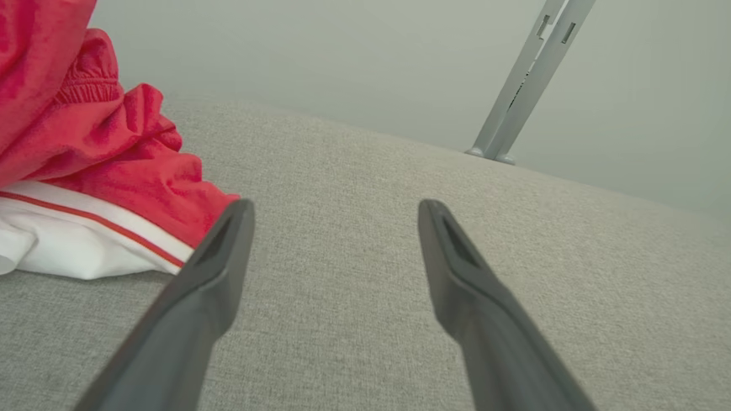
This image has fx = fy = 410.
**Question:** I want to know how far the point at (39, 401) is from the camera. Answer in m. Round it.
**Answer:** 0.16 m.

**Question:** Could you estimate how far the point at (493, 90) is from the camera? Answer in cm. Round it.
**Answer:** 76 cm.

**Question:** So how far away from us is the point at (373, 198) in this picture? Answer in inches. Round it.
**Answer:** 13 in.

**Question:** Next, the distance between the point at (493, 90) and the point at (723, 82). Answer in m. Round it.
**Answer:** 0.41 m.

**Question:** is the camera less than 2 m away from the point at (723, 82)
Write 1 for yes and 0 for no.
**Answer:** 1

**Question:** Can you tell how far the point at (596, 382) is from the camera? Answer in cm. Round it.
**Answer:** 26 cm.

